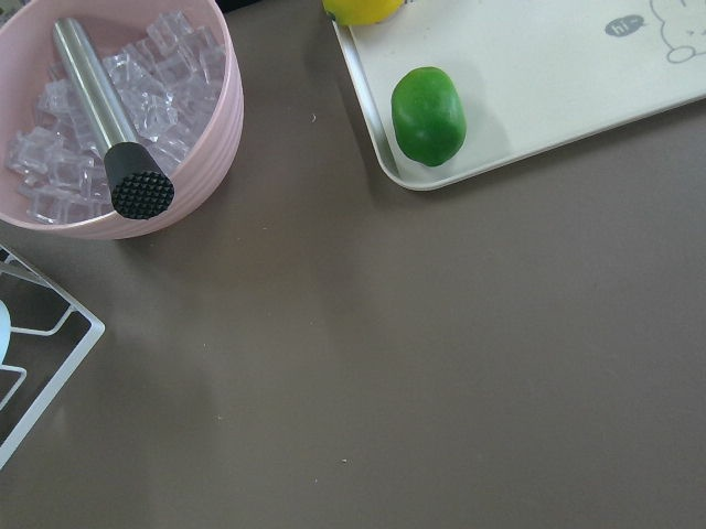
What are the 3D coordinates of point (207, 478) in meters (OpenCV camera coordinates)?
(-0.096, 0.140, 0.338)

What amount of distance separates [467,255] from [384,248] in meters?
0.06

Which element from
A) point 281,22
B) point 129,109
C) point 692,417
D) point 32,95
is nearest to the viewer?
point 692,417

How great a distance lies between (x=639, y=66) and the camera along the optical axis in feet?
1.20

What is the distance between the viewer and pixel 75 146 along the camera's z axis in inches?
14.17

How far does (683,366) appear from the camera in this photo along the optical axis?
12.06 inches

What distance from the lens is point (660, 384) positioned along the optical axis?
1.004ft

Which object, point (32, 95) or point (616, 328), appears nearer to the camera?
point (616, 328)

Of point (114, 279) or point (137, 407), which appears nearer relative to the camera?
point (137, 407)

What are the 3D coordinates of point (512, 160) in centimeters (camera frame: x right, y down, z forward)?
(11.1, -7.5, 35.9)

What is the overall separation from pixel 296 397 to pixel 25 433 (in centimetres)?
20.4

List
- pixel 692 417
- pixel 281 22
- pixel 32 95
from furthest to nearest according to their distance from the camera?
pixel 281 22, pixel 32 95, pixel 692 417

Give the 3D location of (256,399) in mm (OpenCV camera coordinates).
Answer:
(-66, 90, 348)

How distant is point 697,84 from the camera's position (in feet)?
1.16

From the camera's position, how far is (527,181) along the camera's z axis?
0.36 metres

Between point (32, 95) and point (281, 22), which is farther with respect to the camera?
point (281, 22)

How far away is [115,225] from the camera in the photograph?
0.31 meters

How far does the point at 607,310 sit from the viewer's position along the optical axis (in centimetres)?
32.4

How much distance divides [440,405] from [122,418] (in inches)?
8.72

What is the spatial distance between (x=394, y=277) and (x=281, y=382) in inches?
4.15

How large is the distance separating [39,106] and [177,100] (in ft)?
0.37

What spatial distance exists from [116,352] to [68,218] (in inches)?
4.05

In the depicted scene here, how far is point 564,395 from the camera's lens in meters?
0.31
